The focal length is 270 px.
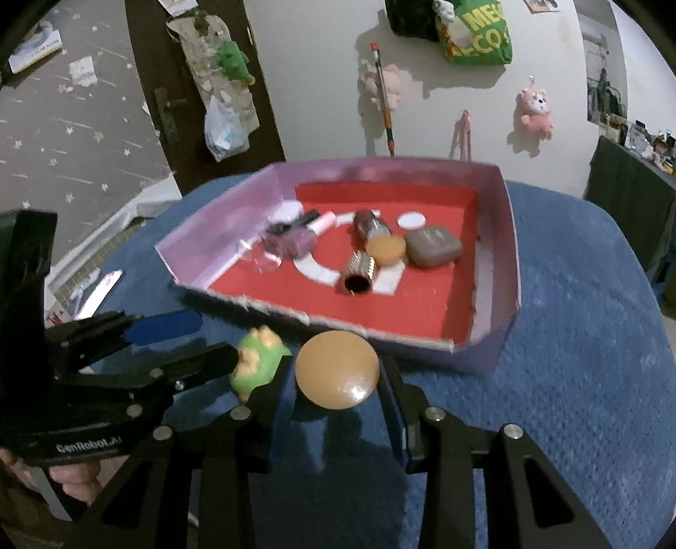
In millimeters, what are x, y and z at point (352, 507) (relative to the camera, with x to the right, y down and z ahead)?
(8, 123, 103)

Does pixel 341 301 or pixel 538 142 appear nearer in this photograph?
pixel 341 301

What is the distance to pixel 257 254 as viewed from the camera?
0.309 m

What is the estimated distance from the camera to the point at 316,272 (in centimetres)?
26.2

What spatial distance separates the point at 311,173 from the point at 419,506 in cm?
38.3

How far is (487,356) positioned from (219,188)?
66.1cm

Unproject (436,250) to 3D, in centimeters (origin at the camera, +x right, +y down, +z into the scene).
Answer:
(8.5, -2.2, 22.4)

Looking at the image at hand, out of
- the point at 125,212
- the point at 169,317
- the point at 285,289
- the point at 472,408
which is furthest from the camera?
the point at 125,212

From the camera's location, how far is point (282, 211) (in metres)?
0.336

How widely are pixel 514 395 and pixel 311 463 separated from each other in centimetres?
13.2

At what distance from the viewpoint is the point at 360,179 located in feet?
1.107

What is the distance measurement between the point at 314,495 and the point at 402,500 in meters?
0.048

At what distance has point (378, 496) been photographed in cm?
10.6

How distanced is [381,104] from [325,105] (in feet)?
1.164

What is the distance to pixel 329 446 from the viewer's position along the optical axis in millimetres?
134

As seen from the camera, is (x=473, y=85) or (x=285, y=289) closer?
(x=285, y=289)

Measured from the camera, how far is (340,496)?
0.356 ft

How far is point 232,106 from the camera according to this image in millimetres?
1032

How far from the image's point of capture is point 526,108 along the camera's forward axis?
2.766 feet

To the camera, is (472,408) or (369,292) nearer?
(472,408)

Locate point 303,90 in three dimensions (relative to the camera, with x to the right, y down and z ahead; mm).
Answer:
(-191, -1036, 1247)

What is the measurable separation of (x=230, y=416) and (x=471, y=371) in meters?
0.139

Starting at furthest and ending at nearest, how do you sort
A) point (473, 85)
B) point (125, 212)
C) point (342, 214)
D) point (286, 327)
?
point (473, 85), point (125, 212), point (342, 214), point (286, 327)
